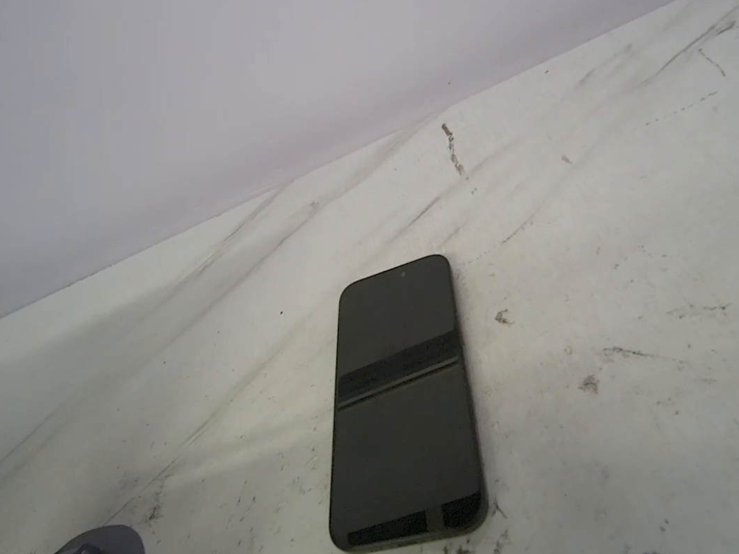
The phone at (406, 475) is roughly 2.8 inches across.
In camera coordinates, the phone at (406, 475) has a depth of 8.3 inches.
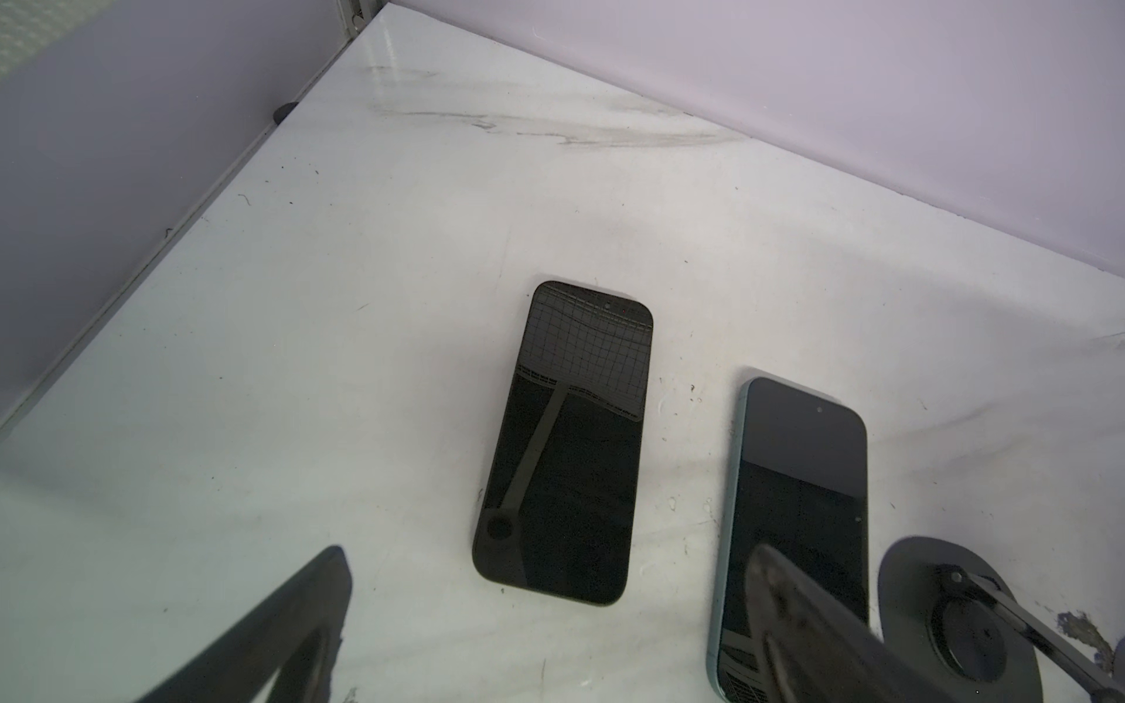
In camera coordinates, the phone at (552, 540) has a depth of 7.3 inches.
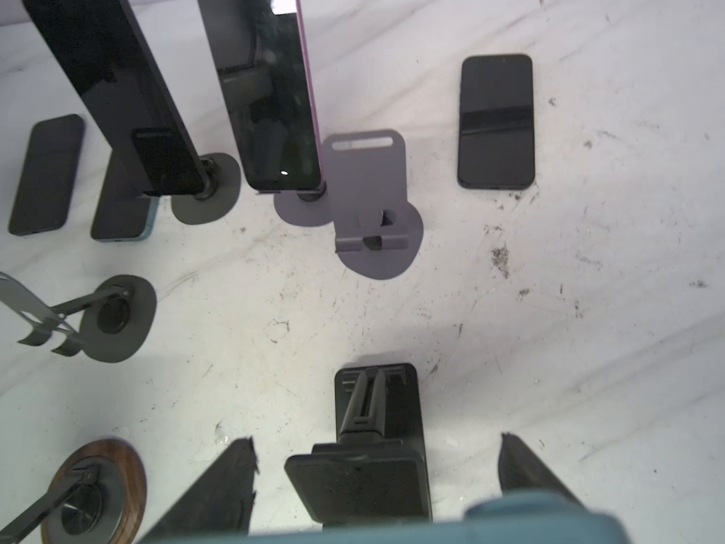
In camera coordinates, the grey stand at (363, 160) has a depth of 9.0 inches.
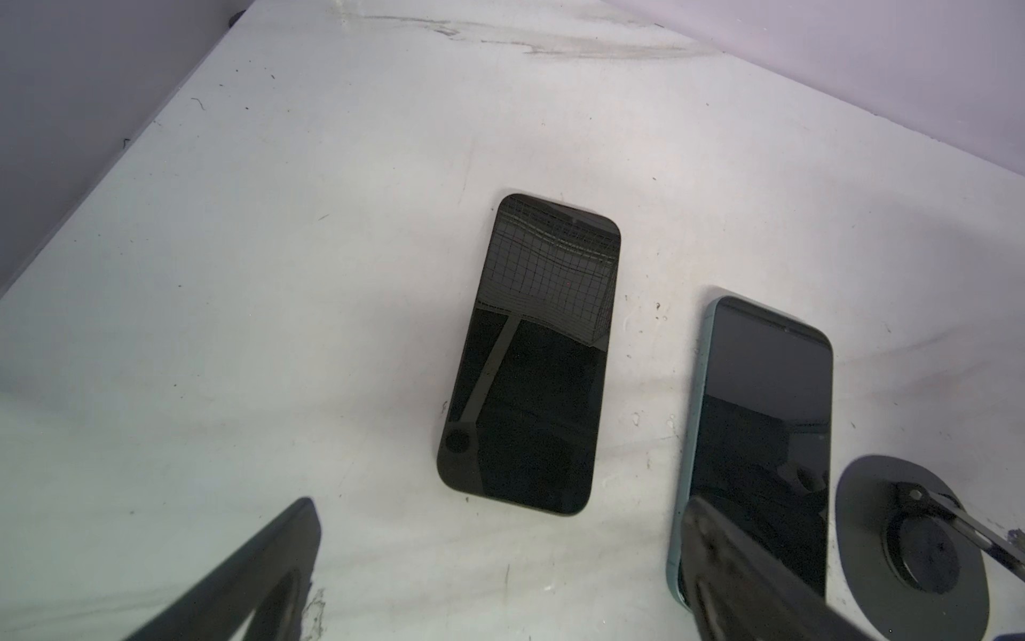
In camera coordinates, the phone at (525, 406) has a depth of 6.9 inches.
